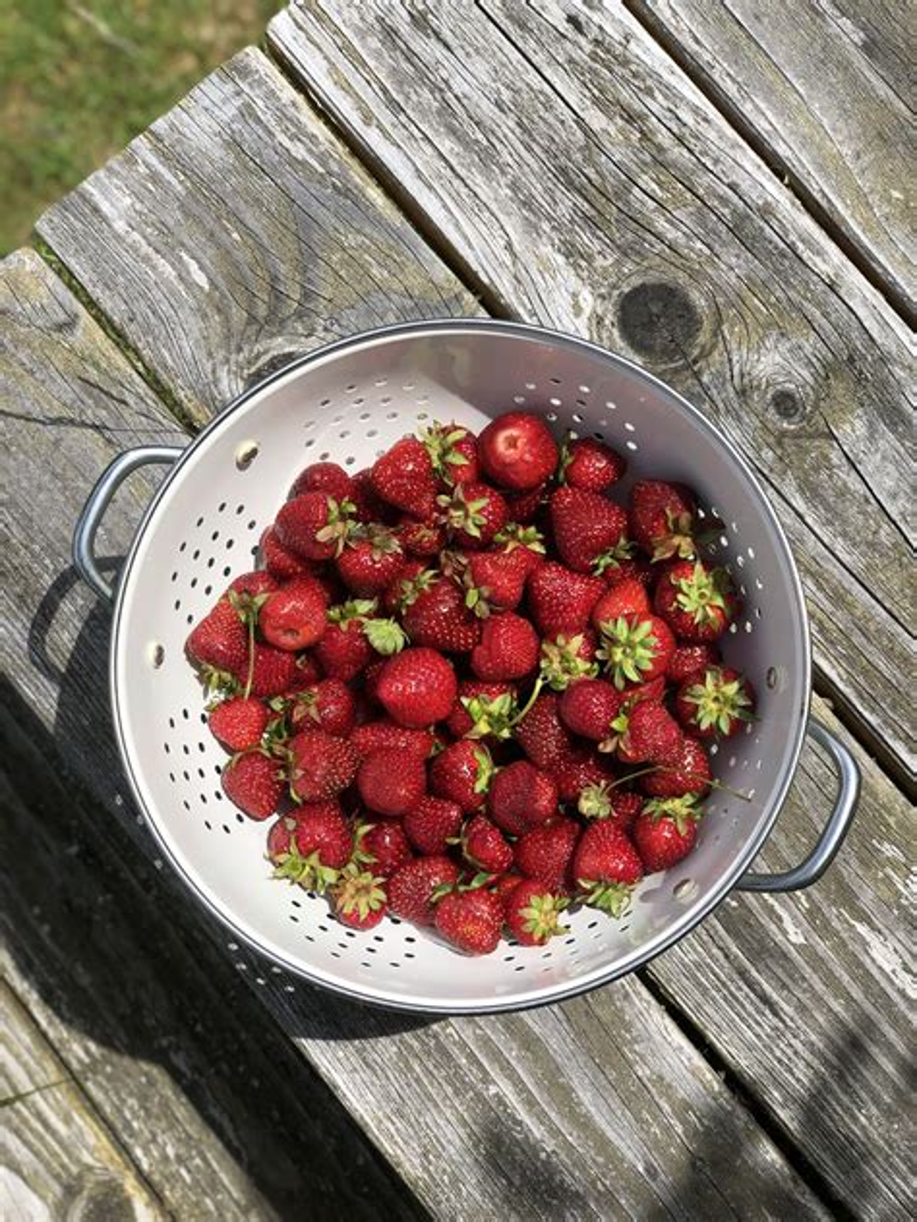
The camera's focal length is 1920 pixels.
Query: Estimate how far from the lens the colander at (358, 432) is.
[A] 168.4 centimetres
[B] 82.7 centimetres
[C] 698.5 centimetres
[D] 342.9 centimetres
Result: [B]
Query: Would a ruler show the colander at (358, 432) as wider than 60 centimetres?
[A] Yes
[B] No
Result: [B]
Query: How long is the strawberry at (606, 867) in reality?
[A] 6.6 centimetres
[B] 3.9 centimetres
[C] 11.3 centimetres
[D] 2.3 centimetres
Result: [B]
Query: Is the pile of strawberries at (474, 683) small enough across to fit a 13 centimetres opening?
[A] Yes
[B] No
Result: [B]
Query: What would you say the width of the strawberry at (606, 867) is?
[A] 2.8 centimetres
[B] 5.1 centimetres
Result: [A]
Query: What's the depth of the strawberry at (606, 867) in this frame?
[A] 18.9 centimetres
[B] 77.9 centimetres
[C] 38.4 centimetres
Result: [B]
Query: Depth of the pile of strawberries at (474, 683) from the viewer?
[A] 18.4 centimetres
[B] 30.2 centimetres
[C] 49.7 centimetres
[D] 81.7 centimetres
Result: [D]
